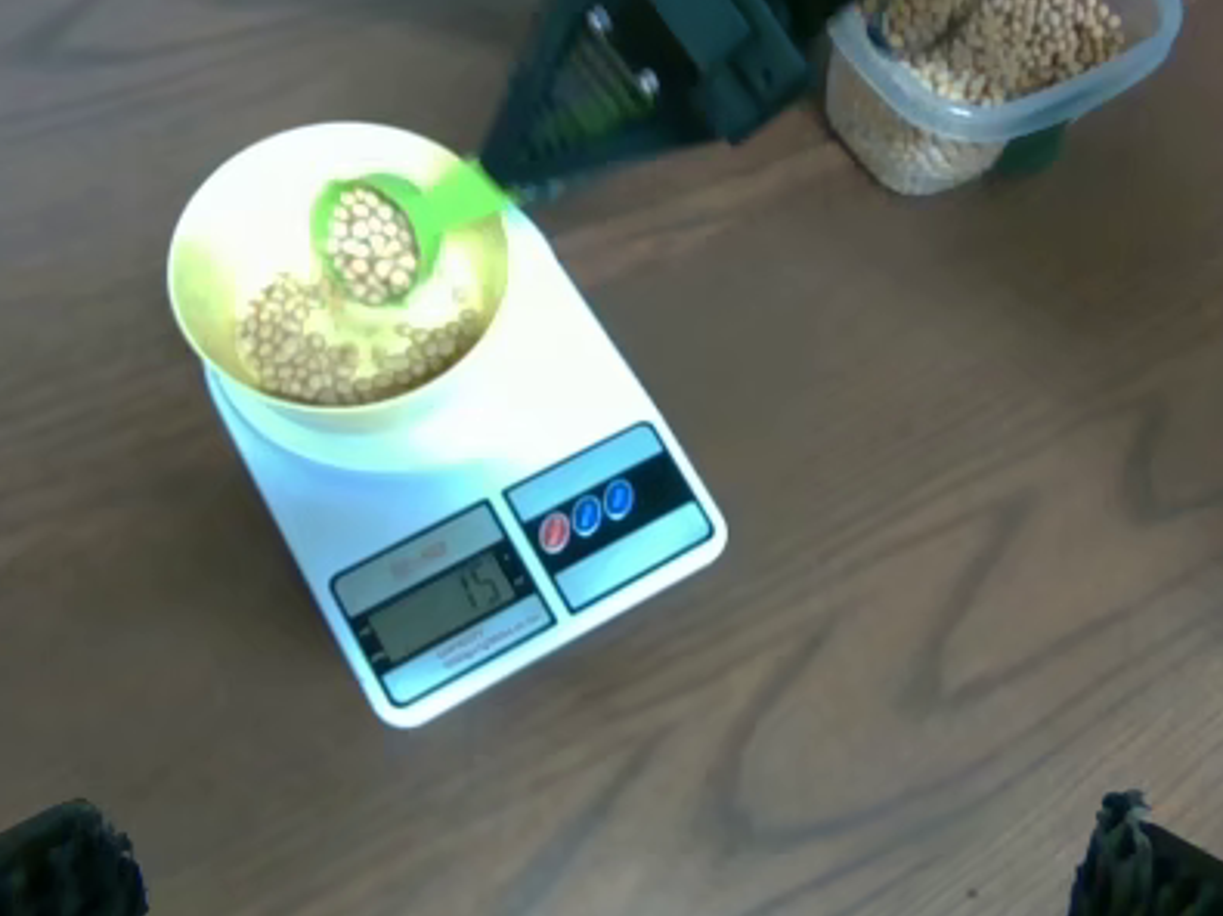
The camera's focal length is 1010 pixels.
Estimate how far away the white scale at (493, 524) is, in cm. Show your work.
Actual size ≈ 15.0 cm
Edges: (296, 556), (636, 379)
Apparent size = sqrt((636 - 296)^2 + (556 - 379)^2) = 383 px
Distance = focal length * actual size / apparent size = 1010 * 15.0 / 383 = 39.6 cm
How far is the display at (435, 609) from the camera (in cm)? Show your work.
Actual size ≈ 5.1 cm
Edges: (380, 640), (502, 573)
Apparent size = sqrt((502 - 380)^2 + (640 - 573)^2) = 139 px
Distance = focal length * actual size / apparent size = 1010 * 5.1 / 139 = 37.1 cm
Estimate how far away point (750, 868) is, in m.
0.366
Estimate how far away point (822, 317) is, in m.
0.459
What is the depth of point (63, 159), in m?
0.451
